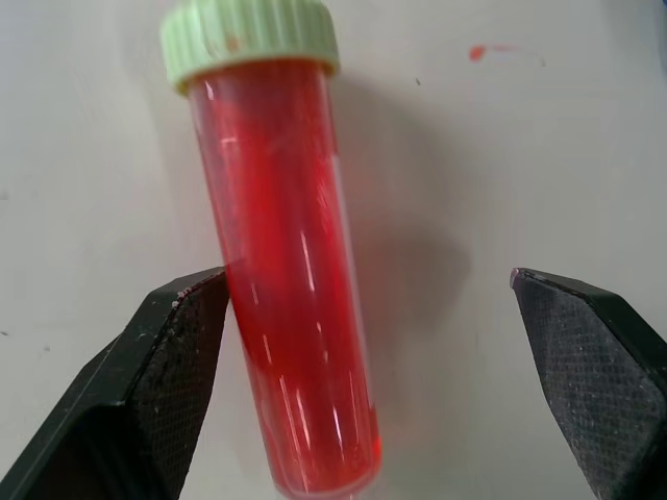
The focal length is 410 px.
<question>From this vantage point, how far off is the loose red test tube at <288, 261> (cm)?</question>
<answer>~8.5 cm</answer>
